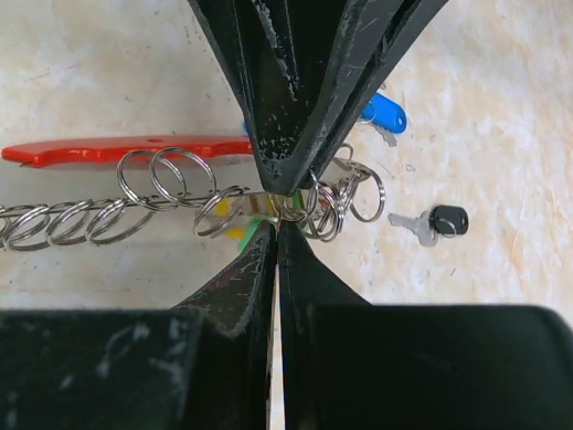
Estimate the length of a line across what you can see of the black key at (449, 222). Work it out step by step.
True size ≈ 2.4 cm
Opposite edges: (449, 206), (449, 237)
Size in pixels = 237 - 206 = 31 px
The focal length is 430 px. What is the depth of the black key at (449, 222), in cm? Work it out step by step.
Depth = focal length × true size / size in pixels = 430 × 2.4 / 31 = 33.3 cm
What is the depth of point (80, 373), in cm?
3.1
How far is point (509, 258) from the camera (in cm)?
38.6
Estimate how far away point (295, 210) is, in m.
0.152
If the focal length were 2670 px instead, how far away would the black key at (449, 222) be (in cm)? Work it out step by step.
Depth = focal length × true size / size in pixels = 2670 × 2.4 / 31 = 206.7 cm
